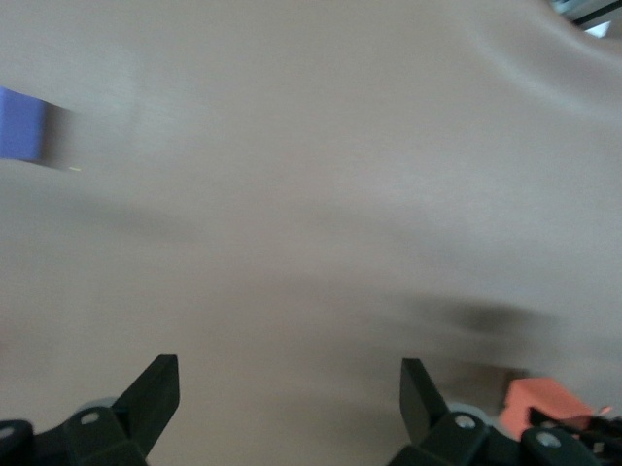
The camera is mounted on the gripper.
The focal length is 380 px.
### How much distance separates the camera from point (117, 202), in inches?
15.3

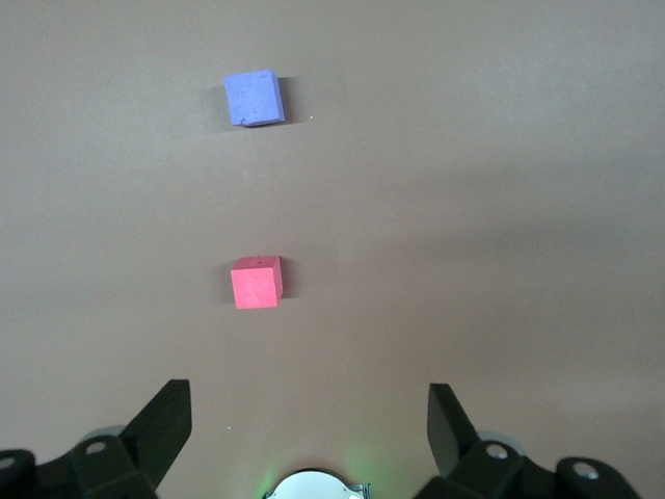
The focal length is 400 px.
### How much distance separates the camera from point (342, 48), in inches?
21.1

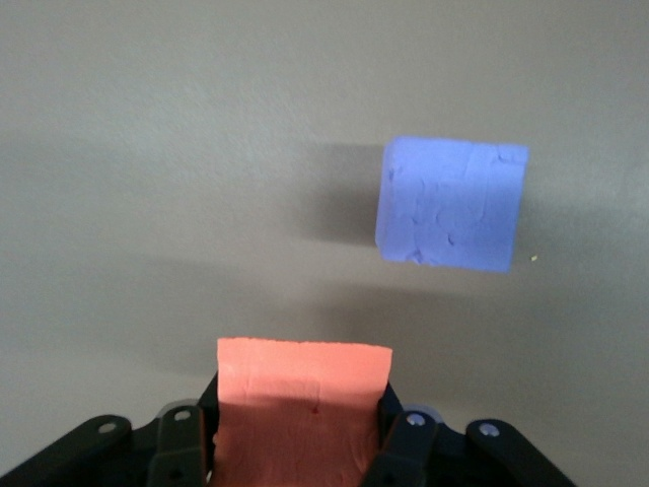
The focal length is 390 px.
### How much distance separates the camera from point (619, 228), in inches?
9.3

